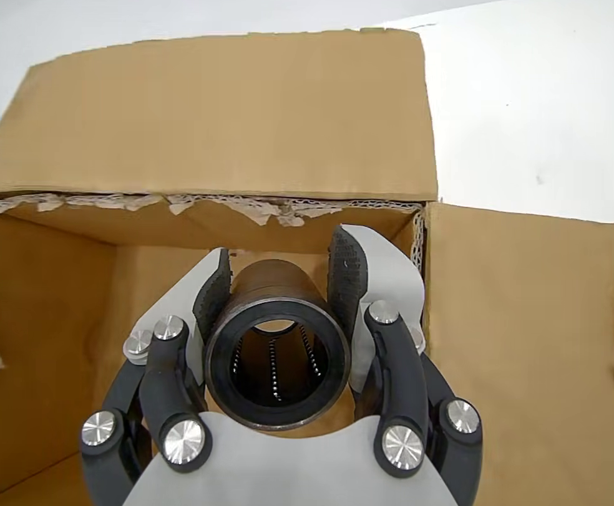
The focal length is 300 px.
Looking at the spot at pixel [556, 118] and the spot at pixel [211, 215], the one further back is the spot at pixel [556, 118].
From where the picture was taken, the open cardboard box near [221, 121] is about 0.180 m away.
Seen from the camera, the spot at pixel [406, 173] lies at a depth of 0.160 m.
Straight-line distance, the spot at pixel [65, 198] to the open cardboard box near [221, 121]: 0.110 m.
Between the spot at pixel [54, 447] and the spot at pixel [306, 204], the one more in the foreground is the spot at pixel [306, 204].
